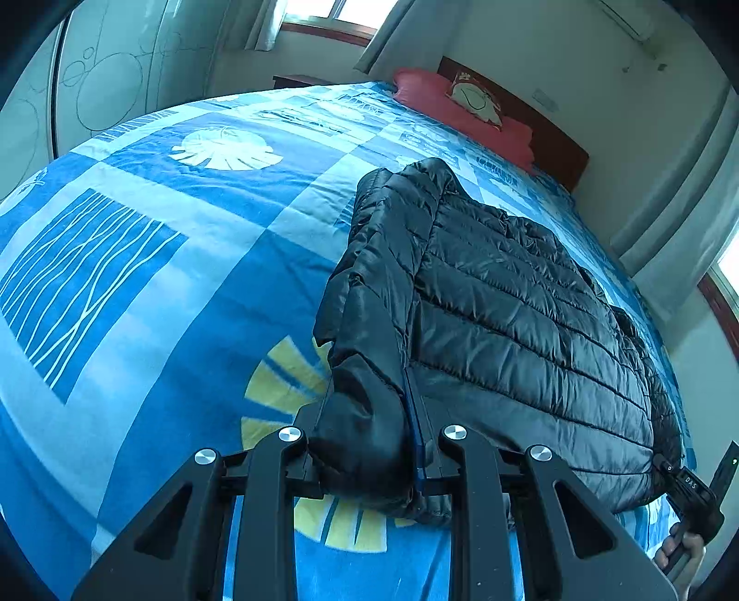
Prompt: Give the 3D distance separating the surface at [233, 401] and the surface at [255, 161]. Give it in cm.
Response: 25.7 centimetres

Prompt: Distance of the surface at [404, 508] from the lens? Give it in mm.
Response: 97 millimetres

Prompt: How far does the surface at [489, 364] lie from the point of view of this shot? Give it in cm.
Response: 16.3 centimetres

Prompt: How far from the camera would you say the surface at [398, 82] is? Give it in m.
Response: 1.186 metres

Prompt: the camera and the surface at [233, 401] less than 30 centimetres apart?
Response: yes

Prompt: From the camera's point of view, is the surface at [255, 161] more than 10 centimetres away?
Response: yes

